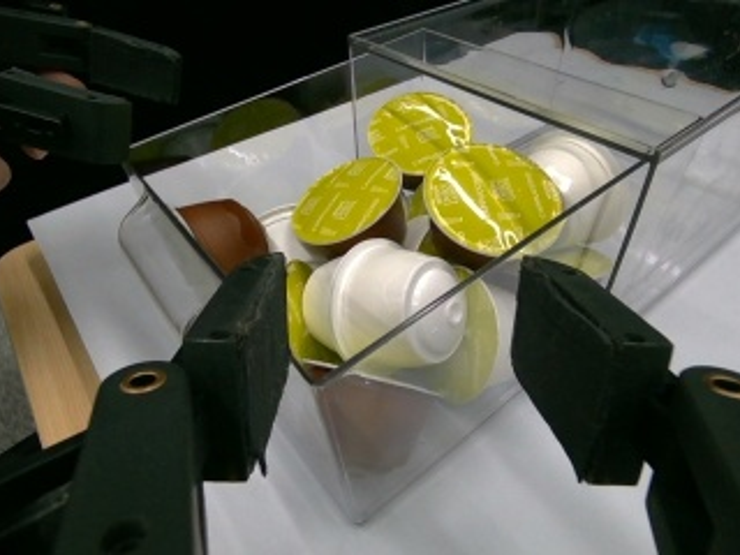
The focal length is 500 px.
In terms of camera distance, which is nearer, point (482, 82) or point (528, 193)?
point (528, 193)

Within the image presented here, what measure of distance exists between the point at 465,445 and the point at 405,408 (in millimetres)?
73

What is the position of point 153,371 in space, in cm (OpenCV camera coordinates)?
(-3.0, 1.3, 6.9)

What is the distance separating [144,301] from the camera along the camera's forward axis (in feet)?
0.91

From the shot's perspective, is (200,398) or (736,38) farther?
(736,38)

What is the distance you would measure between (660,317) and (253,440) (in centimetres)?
23.6

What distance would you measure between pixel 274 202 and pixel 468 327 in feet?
0.50

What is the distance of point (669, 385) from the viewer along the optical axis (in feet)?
0.24

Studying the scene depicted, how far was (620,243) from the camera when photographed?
174 millimetres

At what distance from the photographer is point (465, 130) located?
0.823 ft

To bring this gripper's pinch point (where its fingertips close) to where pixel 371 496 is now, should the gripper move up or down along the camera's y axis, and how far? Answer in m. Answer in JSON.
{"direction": "down", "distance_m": 0.069}

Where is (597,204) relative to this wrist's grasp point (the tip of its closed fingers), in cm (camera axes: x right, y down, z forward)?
(6.3, -2.9, 4.1)

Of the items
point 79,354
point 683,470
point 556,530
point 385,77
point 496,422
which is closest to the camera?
point 683,470

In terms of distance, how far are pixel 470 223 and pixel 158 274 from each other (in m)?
0.11

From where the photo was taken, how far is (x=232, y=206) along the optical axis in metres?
0.21

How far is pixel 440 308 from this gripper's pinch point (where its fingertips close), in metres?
0.02

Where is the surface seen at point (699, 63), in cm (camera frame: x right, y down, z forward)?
(19.2, -12.5, 29.4)

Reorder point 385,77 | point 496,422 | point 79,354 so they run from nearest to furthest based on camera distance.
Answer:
1. point 496,422
2. point 385,77
3. point 79,354

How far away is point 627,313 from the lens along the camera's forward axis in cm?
7.9

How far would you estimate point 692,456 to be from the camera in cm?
6.2

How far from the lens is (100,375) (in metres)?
0.24

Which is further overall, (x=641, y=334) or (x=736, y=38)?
(x=736, y=38)

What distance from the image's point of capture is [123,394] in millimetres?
64

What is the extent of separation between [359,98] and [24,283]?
24.6 centimetres

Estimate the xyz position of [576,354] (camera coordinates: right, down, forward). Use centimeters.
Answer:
(3.3, 1.2, 8.0)

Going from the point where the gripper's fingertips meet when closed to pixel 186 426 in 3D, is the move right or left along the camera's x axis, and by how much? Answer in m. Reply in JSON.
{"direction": "left", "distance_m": 0.028}

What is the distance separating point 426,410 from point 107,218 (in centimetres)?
27.6
